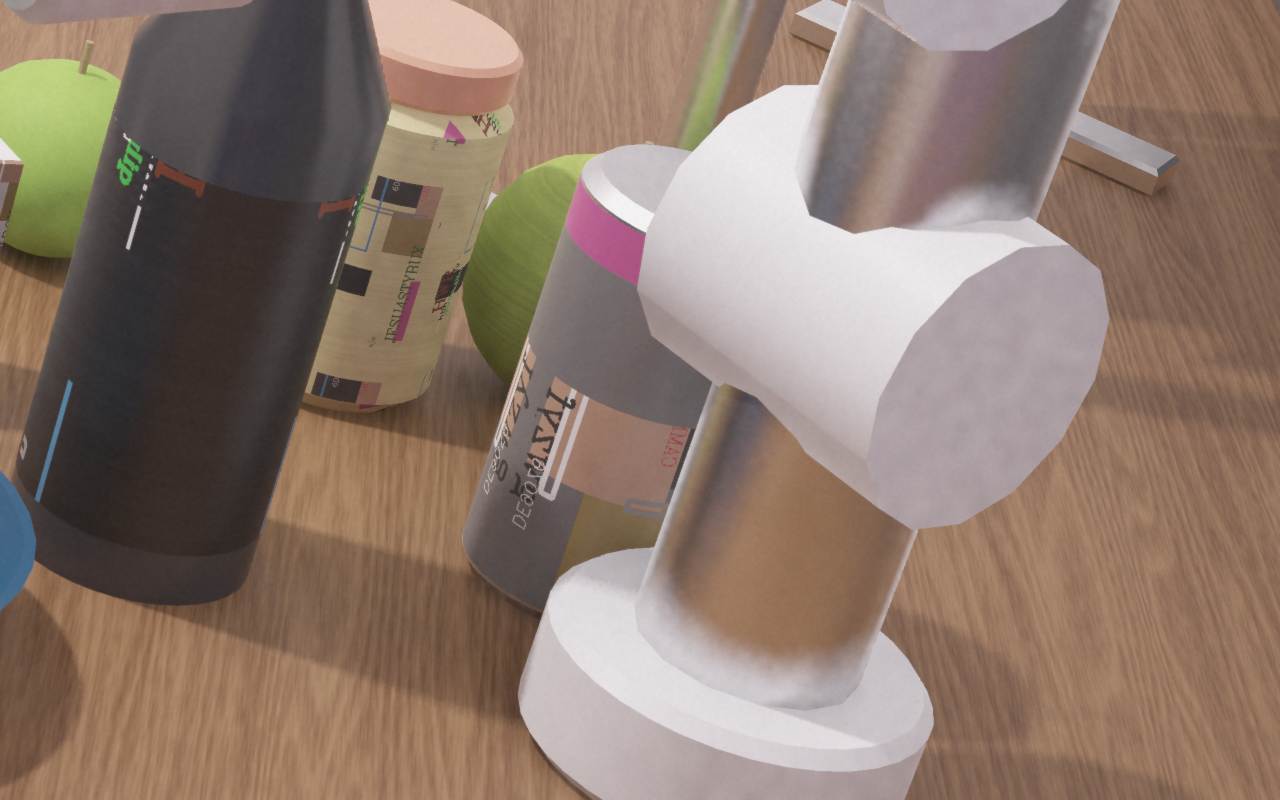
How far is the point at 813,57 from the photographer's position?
1.628 metres

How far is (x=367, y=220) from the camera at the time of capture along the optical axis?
3.847 feet

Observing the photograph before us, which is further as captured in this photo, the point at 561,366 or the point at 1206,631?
the point at 1206,631

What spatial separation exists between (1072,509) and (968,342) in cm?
32.6

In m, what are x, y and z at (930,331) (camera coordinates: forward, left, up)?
(0.977, -0.069, 0.016)

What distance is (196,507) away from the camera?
1.057 meters

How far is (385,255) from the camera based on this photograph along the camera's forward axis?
3.864ft

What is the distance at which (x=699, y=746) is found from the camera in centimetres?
102.5

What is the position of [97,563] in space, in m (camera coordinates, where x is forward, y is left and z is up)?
(1.061, 0.139, -0.042)

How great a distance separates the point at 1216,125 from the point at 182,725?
0.801 m

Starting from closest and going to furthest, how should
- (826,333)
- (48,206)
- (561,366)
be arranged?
(826,333), (561,366), (48,206)

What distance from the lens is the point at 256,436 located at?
1056mm

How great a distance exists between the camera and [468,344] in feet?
4.188

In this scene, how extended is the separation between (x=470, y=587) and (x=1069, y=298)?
209 millimetres

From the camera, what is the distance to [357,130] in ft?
3.361

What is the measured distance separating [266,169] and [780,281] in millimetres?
130

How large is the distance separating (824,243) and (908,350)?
1.52 inches

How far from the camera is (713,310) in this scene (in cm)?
101.7

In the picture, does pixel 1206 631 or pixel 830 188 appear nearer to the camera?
pixel 830 188

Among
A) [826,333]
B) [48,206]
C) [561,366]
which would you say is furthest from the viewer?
[48,206]

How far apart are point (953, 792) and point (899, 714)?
57 millimetres

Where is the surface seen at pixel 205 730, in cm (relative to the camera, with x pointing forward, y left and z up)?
(101.8, 10.7, -8.2)

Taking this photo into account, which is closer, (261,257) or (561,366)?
(261,257)
